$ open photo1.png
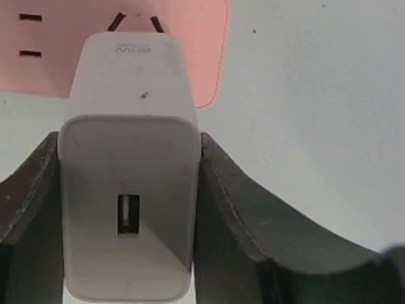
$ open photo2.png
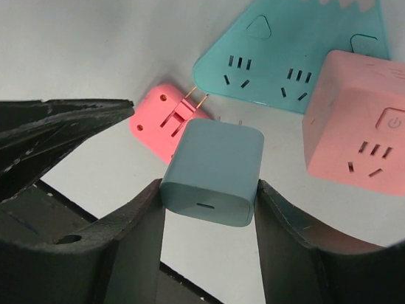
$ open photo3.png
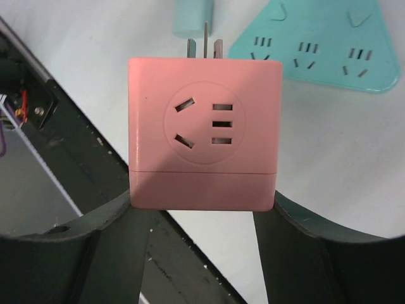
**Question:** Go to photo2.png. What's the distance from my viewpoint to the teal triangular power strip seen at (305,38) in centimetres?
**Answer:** 18.1

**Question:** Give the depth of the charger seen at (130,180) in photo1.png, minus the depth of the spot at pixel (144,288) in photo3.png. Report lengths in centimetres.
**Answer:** -24.3

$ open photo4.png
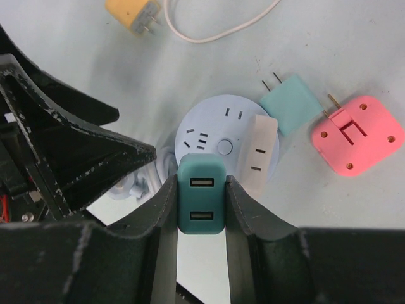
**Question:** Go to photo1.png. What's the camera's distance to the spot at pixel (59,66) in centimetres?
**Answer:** 17.7

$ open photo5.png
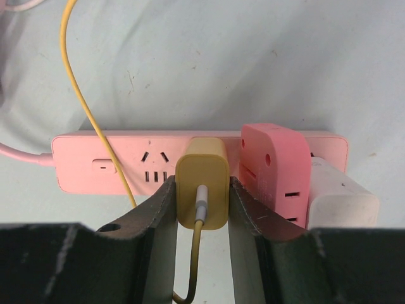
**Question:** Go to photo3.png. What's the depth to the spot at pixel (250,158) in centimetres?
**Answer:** 9.5

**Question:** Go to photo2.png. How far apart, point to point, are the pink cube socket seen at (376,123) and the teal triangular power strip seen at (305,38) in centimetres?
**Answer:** 7.4

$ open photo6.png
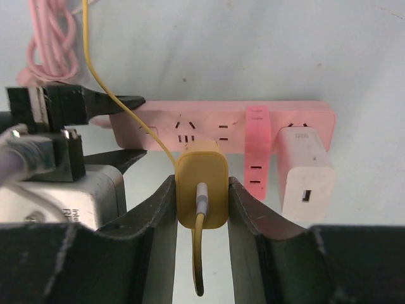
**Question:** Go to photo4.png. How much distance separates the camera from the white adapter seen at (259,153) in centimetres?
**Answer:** 17.3

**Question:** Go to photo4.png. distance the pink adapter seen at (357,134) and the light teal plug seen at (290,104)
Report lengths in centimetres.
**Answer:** 6.4

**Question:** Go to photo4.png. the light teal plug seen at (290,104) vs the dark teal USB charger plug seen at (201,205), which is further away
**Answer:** light teal plug

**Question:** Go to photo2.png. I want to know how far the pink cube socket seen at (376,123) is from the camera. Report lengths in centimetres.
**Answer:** 14.1

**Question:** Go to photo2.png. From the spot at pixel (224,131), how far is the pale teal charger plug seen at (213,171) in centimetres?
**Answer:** 2.5

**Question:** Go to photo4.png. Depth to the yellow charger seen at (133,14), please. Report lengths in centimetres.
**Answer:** 25.8

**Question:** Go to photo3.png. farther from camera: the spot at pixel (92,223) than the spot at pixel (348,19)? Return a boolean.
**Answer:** False

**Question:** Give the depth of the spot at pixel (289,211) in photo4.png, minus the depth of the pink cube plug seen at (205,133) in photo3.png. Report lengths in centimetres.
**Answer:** 15.6

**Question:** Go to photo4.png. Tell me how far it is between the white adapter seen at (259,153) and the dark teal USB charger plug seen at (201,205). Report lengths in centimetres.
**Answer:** 6.4

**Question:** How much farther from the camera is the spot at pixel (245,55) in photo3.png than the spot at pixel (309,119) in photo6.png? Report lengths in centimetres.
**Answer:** 4.2

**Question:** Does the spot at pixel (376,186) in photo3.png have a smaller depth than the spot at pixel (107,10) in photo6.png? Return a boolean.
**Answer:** True

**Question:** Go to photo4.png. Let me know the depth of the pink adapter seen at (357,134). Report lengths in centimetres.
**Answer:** 21.6

